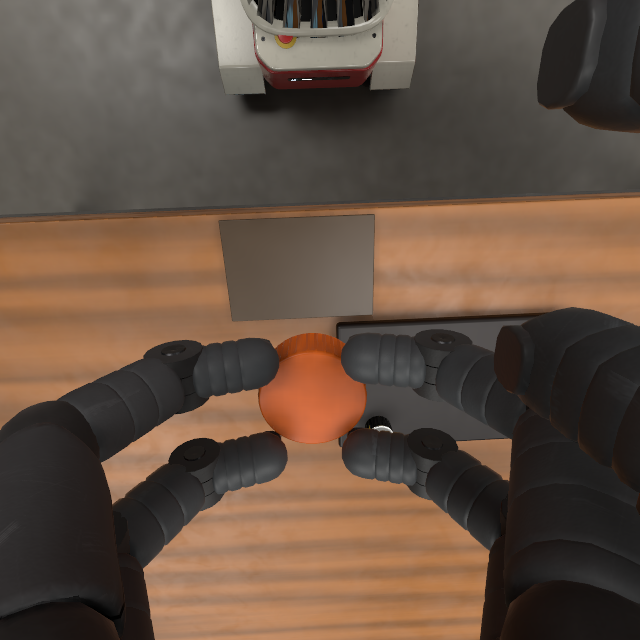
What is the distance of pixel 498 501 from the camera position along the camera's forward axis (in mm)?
93

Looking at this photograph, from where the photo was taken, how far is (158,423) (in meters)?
0.092

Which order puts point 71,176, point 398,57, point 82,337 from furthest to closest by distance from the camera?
point 71,176
point 398,57
point 82,337

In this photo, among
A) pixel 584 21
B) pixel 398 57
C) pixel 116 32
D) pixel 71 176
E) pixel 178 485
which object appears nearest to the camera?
pixel 584 21

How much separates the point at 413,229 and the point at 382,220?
0.028 metres

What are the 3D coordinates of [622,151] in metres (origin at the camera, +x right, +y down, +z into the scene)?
(0.923, -0.514, 1.077)

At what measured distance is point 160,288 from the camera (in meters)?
0.313

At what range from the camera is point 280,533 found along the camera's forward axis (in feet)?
1.402

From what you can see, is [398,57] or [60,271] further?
[398,57]

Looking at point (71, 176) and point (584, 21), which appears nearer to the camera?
point (584, 21)

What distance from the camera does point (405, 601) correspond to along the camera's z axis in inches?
19.00

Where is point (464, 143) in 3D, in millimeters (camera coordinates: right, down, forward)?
(431, -527, 1053)

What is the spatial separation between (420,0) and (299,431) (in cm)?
121.9

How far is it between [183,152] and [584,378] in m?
1.193

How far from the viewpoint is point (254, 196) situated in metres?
1.086

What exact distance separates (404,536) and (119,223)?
1.522 ft

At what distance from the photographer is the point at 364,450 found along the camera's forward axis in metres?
0.116

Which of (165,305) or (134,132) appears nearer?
(165,305)

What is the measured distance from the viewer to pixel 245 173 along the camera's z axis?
1.061 m

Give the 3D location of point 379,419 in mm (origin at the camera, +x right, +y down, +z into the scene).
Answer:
(59, 99, 350)

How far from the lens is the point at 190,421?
364 millimetres

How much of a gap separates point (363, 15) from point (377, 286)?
0.722 m

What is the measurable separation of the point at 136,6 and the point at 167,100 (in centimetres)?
21.4
